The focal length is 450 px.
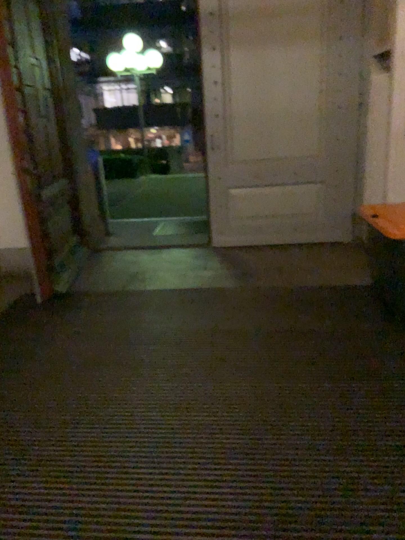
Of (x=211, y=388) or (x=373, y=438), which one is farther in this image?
(x=211, y=388)

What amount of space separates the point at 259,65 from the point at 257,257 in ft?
6.18

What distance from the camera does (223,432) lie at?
2.16m

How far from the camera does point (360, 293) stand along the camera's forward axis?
3.62 metres

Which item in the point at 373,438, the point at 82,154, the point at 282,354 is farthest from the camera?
the point at 82,154

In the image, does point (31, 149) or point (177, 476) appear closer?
point (177, 476)

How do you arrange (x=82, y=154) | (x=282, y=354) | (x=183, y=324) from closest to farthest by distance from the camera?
(x=282, y=354) → (x=183, y=324) → (x=82, y=154)

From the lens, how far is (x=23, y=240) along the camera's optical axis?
4551mm

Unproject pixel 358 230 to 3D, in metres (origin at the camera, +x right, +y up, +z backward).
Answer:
(1.66, 0.36, -4.80)

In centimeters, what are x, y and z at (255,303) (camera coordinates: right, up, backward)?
(42, -31, -357)

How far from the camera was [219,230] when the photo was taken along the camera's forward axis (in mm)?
4973

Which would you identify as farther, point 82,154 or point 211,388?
point 82,154

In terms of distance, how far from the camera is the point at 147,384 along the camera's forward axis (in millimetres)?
2600

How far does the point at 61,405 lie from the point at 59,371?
0.37 m

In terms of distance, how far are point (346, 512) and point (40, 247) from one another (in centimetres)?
289

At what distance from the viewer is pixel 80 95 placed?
4816 mm

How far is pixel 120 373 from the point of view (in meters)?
2.72

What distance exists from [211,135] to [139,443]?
339cm

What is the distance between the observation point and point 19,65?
3.37 m

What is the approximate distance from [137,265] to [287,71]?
7.94 feet

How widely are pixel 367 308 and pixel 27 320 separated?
8.54 feet

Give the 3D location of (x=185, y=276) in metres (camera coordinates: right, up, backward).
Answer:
(-0.15, -0.12, -4.27)

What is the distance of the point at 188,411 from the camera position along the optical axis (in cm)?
233
